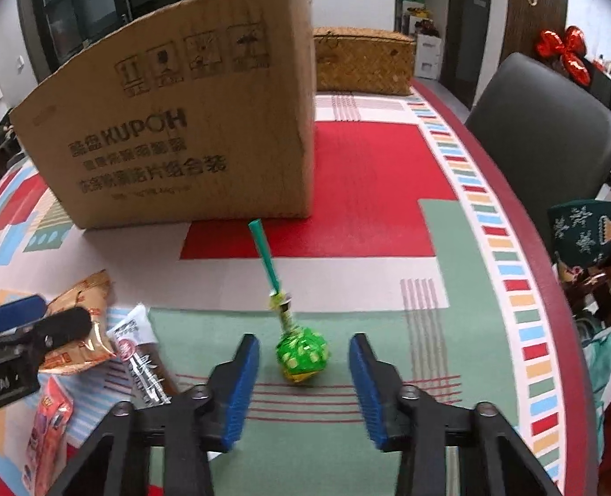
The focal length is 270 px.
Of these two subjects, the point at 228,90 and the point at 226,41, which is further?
the point at 228,90

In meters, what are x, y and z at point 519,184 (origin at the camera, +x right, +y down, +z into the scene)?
(0.470, -0.152, 0.453)

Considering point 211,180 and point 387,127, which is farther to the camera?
point 387,127

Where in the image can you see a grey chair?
(543, 141)

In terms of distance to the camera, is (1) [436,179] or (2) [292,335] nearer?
(2) [292,335]

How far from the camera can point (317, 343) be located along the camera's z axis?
0.116 metres

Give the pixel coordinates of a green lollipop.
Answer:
(302, 355)

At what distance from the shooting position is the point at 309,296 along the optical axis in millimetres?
155

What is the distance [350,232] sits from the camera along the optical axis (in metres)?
0.182

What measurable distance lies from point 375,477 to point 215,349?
0.355ft

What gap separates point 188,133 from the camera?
0.132 m

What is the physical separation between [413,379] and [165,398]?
0.126m

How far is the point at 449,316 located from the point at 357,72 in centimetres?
35.0

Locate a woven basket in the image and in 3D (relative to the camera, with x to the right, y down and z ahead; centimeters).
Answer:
(362, 60), at (8.0, -26.9, 31.3)

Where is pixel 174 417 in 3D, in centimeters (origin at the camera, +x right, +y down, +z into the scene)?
(-3.7, 4.7, 5.9)

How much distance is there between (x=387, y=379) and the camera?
0.081 meters

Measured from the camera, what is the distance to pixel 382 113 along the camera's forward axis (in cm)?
30.0

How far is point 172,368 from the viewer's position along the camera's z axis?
130 mm

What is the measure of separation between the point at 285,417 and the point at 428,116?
1.179 ft

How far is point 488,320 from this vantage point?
0.443 feet

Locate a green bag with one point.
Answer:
(596,229)
